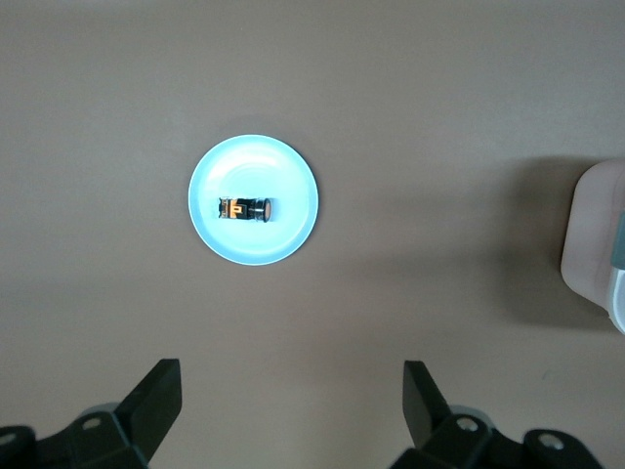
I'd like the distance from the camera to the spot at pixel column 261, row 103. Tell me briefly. Somewhere near 53.4 cm.
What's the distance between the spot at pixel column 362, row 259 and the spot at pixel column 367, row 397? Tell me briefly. ~22.6 cm
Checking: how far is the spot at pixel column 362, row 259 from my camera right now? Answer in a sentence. I'd say 56.8 cm.
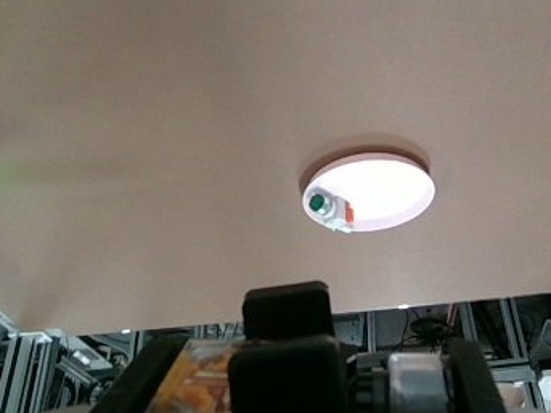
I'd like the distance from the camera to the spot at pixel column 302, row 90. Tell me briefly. Somewhere near 68.8 cm.
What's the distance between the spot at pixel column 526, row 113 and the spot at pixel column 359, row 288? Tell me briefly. ~52.4 cm
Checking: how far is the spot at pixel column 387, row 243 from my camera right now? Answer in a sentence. I'd say 100.5 cm.
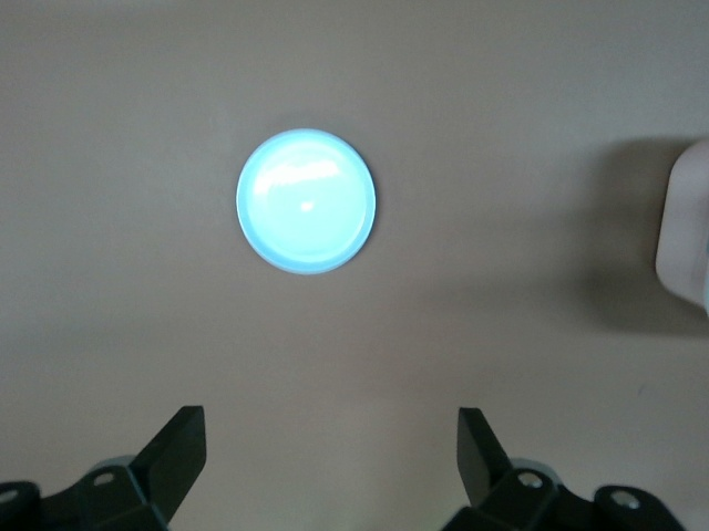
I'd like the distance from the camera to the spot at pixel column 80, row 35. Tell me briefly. Somewhere near 56.7 cm.
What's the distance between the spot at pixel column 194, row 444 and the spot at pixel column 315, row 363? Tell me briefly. ~48.6 cm
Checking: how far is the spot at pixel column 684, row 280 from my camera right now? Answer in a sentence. I'd say 49.1 cm.
